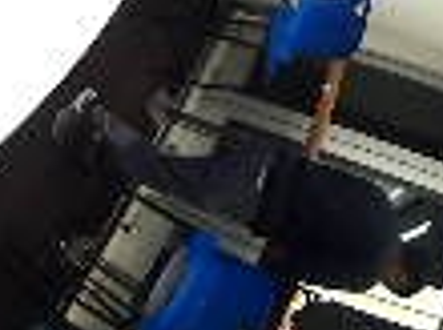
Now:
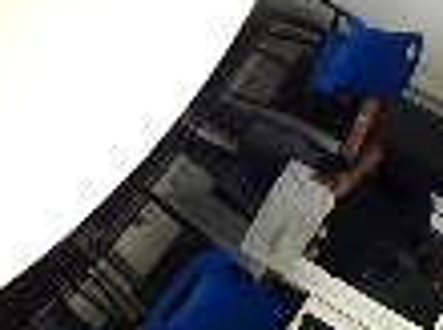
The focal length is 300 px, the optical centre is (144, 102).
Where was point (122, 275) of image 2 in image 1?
[121, 284]
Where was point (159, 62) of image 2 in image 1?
out of view
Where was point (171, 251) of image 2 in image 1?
[163, 250]
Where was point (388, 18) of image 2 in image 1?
out of view
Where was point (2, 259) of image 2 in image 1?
out of view
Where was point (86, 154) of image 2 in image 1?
out of view
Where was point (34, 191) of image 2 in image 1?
out of view
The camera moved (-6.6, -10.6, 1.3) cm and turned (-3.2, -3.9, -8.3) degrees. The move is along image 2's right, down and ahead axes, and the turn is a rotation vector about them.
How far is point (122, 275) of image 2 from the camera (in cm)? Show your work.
Match in image 1: (121, 284)
Lens distortion: too large to triangulate
Estimated depth ≈ 191.8 cm
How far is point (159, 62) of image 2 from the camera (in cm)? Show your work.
Match in image 1: out of view, so can't triangulate
Estimated depth ≈ 24.6 cm
